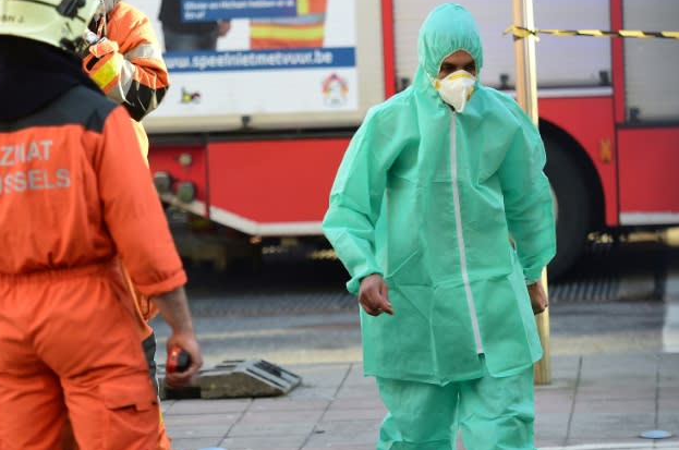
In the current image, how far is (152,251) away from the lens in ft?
25.9

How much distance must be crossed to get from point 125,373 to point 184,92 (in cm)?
1474

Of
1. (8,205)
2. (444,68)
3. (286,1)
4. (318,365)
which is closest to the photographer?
(8,205)

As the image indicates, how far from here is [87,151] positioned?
25.8ft

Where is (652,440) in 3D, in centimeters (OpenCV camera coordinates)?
(119, 82, 1314)

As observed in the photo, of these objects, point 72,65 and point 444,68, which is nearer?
point 72,65

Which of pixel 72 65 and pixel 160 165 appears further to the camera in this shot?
pixel 160 165

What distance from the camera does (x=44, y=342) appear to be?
310 inches

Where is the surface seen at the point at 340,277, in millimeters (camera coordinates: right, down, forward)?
(8, 371, 24515)

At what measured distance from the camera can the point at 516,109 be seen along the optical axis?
403 inches

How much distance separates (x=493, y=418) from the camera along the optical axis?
32.2 feet

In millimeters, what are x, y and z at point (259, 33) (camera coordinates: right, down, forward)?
(-516, -1244, 22400)

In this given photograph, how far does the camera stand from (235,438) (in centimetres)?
1397

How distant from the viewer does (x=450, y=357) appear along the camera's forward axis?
9942mm

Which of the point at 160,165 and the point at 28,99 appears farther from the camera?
the point at 160,165

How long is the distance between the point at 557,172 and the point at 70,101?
14.7m

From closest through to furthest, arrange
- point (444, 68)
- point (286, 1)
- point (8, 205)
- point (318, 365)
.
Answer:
1. point (8, 205)
2. point (444, 68)
3. point (318, 365)
4. point (286, 1)

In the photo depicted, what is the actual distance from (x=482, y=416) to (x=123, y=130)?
2.26 meters

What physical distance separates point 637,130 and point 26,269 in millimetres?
14595

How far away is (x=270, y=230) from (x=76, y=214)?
591 inches

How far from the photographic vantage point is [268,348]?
19.1 m

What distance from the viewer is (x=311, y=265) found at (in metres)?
25.9

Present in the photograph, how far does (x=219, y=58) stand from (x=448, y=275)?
12.6 meters
